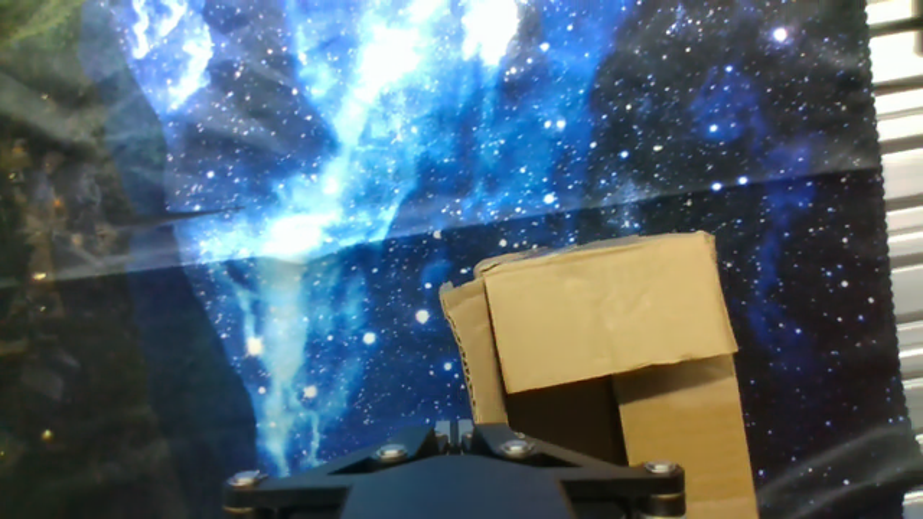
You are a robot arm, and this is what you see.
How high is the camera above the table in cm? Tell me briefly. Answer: The camera is at 44.1 centimeters.
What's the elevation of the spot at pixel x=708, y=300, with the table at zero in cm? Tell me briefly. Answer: It's 14.9 centimeters up.
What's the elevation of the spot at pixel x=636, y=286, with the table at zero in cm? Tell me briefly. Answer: Its height is 14.2 centimeters.
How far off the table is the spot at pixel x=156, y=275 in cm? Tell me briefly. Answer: Its height is 0.0 centimeters.
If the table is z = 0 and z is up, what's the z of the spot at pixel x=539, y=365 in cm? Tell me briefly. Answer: It's 14.6 centimeters up.
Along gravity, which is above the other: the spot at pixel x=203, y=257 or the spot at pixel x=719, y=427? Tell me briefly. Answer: It's the spot at pixel x=719, y=427.
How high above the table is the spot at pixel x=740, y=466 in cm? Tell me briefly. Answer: It's 13.3 centimeters up.
